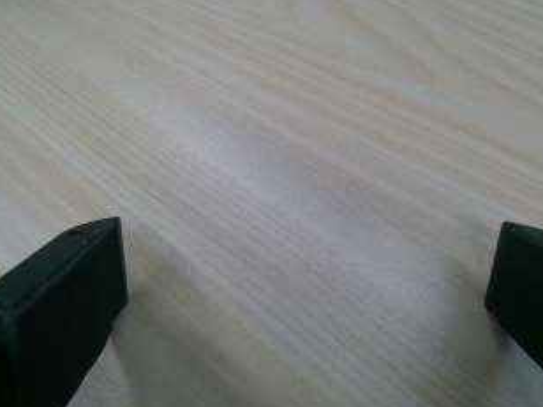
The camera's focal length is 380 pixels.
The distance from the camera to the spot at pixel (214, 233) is 11 cm.
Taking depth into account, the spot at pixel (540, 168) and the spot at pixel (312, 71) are 8 cm apart.
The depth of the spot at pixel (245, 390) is 9 cm.
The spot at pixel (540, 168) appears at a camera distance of 12 cm.
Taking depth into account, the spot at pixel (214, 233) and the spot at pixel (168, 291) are 2 cm apart.
